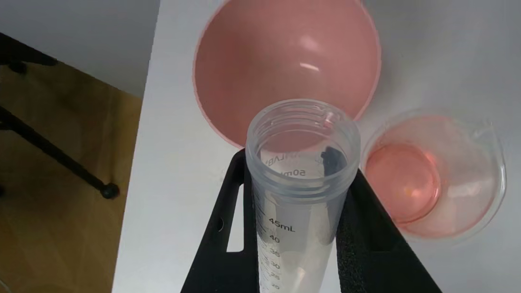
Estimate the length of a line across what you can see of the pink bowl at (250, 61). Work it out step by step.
Physical span ≈ 15.0 cm
Opposite edges: (193, 74), (380, 74)
Span in the image = 380 − 193 = 187 px
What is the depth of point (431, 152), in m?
0.28
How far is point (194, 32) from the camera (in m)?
0.35
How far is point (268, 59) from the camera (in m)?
0.31
